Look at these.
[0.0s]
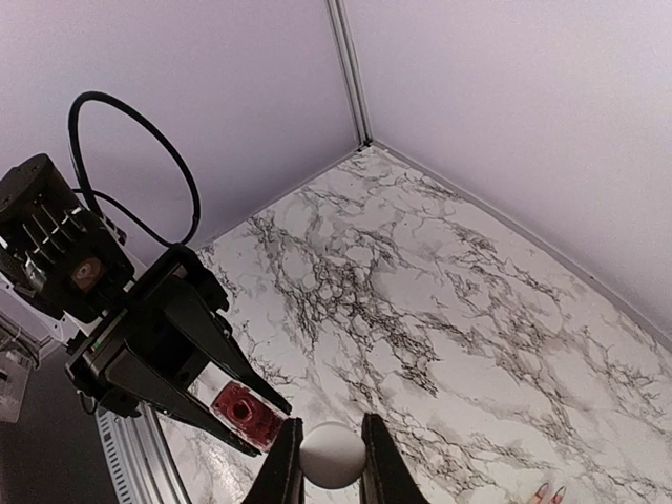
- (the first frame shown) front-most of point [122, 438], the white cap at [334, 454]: The white cap at [334, 454].
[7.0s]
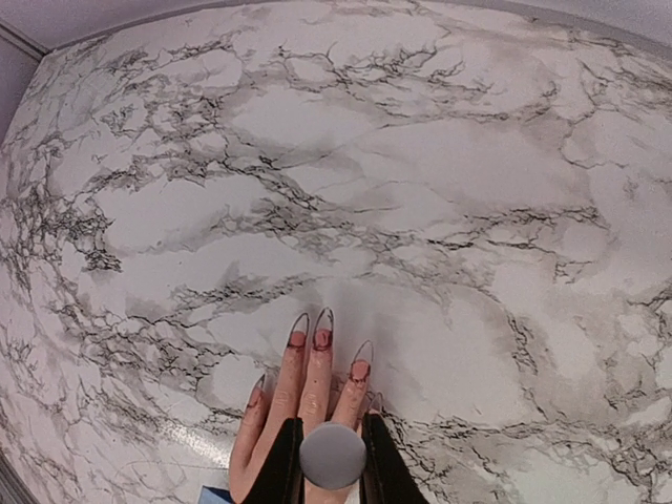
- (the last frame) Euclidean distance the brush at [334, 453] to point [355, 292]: 17 centimeters.
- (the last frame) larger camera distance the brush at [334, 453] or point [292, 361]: Point [292, 361].
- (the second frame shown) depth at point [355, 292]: 24 centimeters.
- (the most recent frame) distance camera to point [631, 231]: 19 centimeters.
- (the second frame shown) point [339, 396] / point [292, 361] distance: 4 centimeters.
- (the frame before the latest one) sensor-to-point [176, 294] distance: 17 centimeters.
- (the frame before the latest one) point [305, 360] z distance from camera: 54 centimeters.
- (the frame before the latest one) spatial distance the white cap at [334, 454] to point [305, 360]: 49 centimeters.
